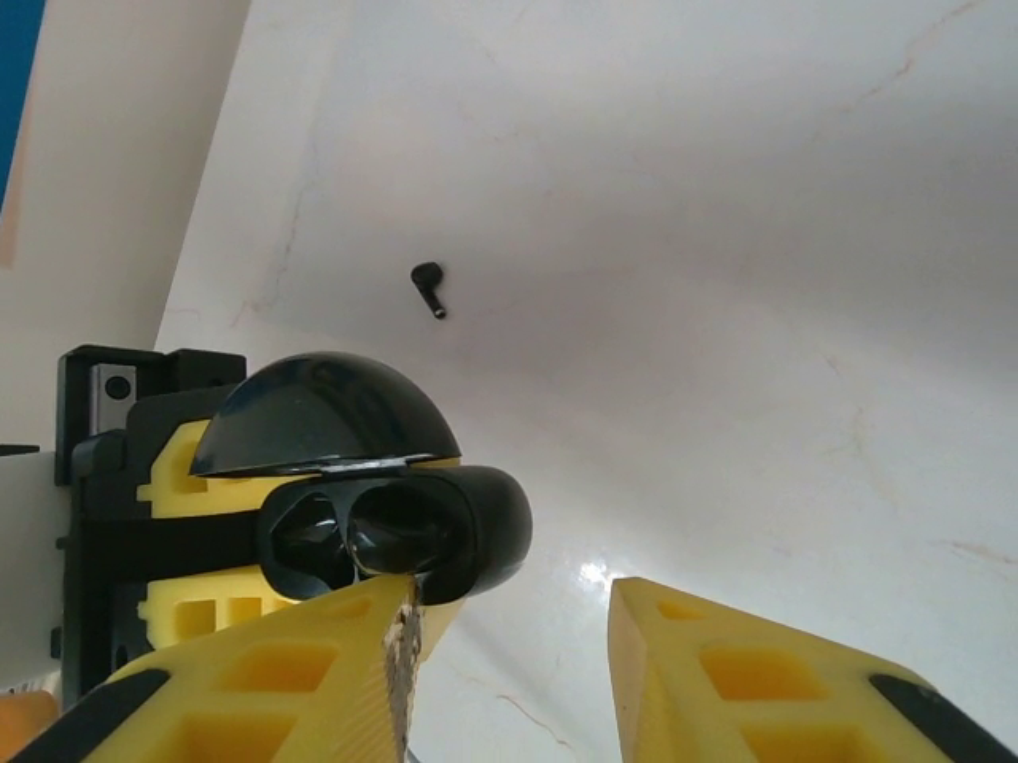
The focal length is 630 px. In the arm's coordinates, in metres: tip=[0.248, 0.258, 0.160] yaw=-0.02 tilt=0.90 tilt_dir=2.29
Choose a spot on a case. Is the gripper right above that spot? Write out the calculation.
Case: pixel (398, 534)
Going straight down, the gripper lands at: (514, 605)
Gap right in the image ~ -0.009 m
Gap up in the image ~ 0.011 m
Image right, in the arm's axes = (cos(yaw), sin(yaw)) = (cos(-0.02), sin(-0.02)) = (1.000, -0.020)
Image up, in the arm's axes = (-sin(yaw), cos(yaw)) = (0.020, 1.000)
Move = gap right * image right + gap up * image up = -0.009 * (1.000, -0.020) + 0.011 * (0.020, 1.000) = (-0.009, 0.011) m
New position = tip + move = (0.248, 0.258) + (-0.009, 0.011) = (0.239, 0.269) m
Length of the move = sqrt((-0.009)**2 + 0.011**2) = 0.014 m
Lined up (within 0.02 m)? 0.014 < 0.02, so yes
